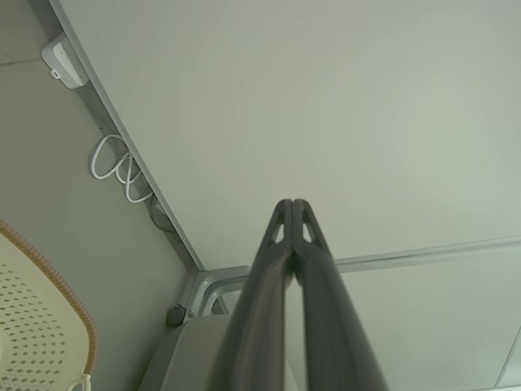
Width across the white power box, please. Probably around 2.4in.
